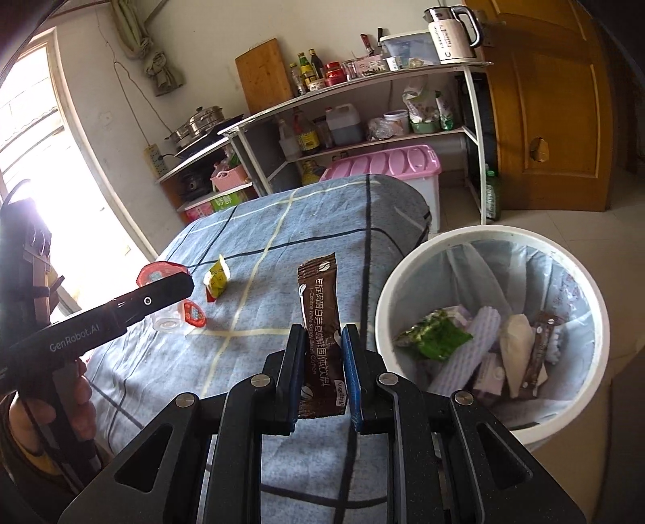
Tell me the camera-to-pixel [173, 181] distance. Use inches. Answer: 52.9
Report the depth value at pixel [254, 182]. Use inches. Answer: 44.7
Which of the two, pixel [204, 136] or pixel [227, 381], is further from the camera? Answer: pixel [204, 136]
